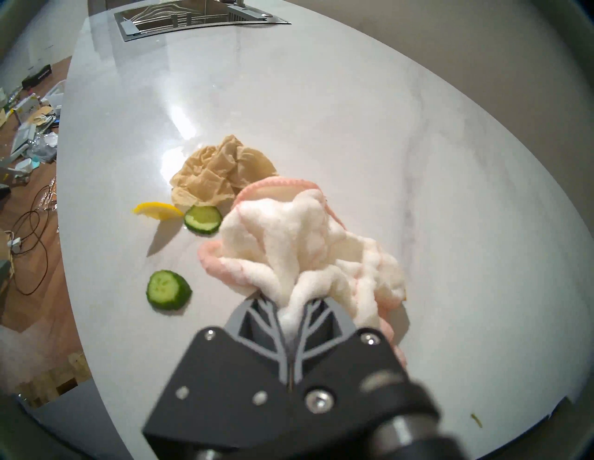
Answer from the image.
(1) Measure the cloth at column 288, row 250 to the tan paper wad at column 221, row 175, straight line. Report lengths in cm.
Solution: Approx. 10.9 centimetres
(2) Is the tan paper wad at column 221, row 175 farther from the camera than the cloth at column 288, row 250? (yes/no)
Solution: Yes
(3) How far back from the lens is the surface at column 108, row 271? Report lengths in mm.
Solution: Approx. 144 millimetres
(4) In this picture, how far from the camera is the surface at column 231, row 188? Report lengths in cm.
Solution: Approx. 18.1 centimetres
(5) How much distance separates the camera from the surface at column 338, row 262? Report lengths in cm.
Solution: Approx. 11.5 centimetres
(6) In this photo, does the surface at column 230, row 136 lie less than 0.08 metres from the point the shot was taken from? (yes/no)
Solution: No
